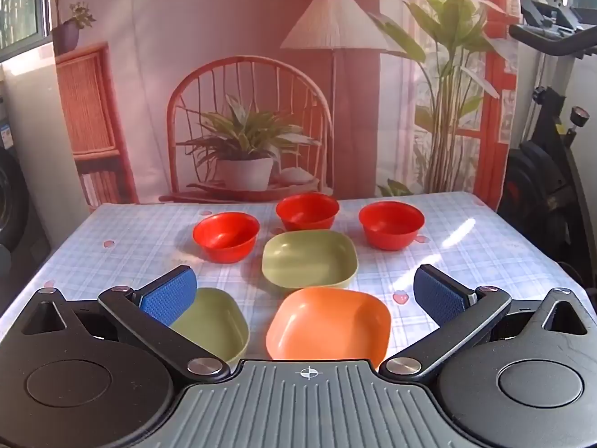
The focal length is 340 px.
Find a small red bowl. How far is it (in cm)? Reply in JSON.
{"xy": [226, 236], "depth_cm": 63.7}
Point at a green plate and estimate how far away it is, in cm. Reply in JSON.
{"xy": [321, 256], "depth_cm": 58.6}
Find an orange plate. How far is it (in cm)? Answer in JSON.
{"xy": [319, 322], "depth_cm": 44.8}
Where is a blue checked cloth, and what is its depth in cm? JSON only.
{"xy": [123, 244], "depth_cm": 63.5}
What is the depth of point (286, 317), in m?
0.440
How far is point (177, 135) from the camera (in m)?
0.830
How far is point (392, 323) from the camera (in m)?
0.444
